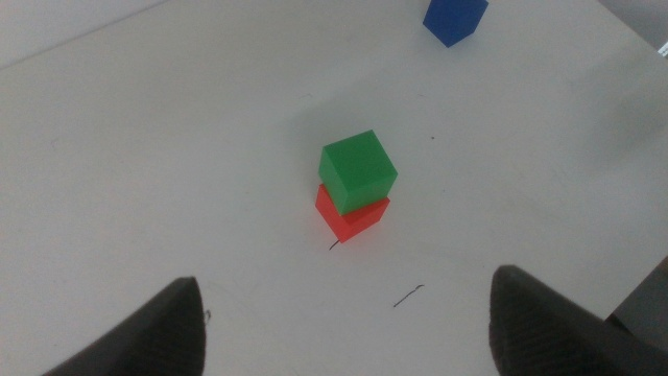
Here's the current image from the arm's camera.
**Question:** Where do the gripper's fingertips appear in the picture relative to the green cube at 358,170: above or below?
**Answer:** below

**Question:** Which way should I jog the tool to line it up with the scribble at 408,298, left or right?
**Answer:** right

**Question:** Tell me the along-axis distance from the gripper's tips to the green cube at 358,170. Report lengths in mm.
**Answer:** about 276 millimetres

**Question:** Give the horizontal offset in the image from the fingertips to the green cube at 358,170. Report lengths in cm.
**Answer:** right: 1.7 centimetres

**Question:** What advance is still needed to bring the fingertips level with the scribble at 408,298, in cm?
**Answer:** about 28.6 centimetres

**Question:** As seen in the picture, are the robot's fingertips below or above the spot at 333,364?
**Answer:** above

